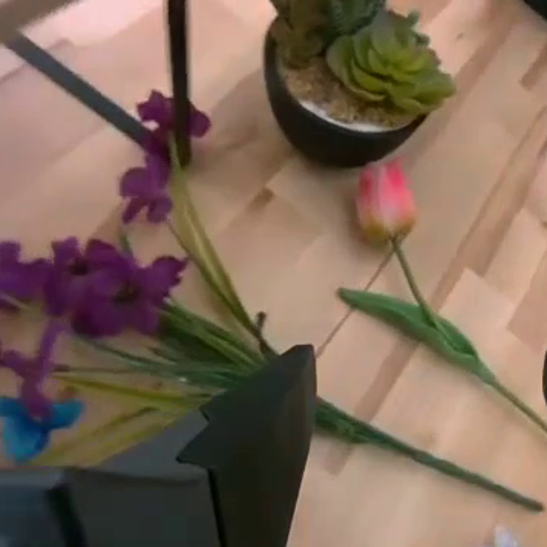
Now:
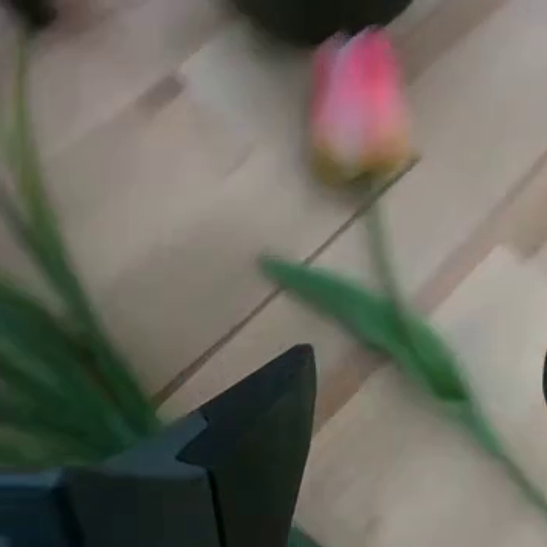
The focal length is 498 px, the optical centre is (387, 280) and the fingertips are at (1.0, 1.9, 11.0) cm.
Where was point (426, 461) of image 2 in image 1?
[455, 394]
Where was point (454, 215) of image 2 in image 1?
[439, 254]
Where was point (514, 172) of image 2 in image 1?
[464, 227]
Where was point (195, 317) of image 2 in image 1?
[310, 327]
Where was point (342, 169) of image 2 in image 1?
[385, 232]
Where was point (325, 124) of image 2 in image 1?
[371, 209]
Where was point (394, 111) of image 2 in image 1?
[406, 199]
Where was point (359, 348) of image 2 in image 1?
[405, 336]
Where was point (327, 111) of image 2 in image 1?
[373, 202]
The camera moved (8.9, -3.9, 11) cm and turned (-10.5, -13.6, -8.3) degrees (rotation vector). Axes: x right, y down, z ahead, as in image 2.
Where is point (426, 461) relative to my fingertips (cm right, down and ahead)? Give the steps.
Match in image 1: (455, 394)
Lens distortion: small
With the camera's turn undone = (455, 394) rotated by (10.5, 13.6, 8.3) degrees = (567, 322)
Parallax in x = 567 − 426 = 141 px
Pixels from centre = 567 − 387 = 180 px
Depth = (focal length × move right − pixels from centre × move ahead) / parallax = (498 × 8.9 − 180 × 11) / 141 = (4432.2 − 1980) / 141 = 2452.2 / 141 = 17.4 cm
Right of the camera = (x − centre x) × depth / focal length = (426 − 387) × 17.4 / 498 = 1.4 cm
Down from the camera = (y − centre y) × depth / focal length = (461 − 280) × 17.4 / 498 = 6.3 cm
From the fingertips = (right, down, depth) − fingertips = (1.4, 6.3, 17.4) − (1.0, 1.9, 11.0) = (0.4, 4.4, 6.4) cm
Is that point where the fingertips would close? no
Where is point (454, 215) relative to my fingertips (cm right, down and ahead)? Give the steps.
Match in image 1: (439, 254)
Lens distortion: small
With the camera's turn undone = (439, 254) rotated by (10.5, 13.6, 8.3) degrees = (578, 174)
Parallax in x = 578 − 454 = 124 px
Pixels from centre = 578 − 387 = 191 px
Depth = (focal length × move right − pixels from centre × move ahead) / parallax = (498 × 8.9 − 191 × 11) / 124 = (4432.2 − 2101) / 124 = 2331.2 / 124 = 18.8 cm
Right of the camera = (x − centre x) × depth / focal length = (454 − 387) × 18.8 / 498 = 2.5 cm
Down from the camera = (y − centre y) × depth / focal length = (215 − 280) × 18.8 / 498 = -2.5 cm
From the fingertips = (right, down, depth) − fingertips = (2.5, -2.5, 18.8) − (1.0, 1.9, 11.0) = (1.5, -4.4, 7.8) cm
Is that point where the fingertips would close? no
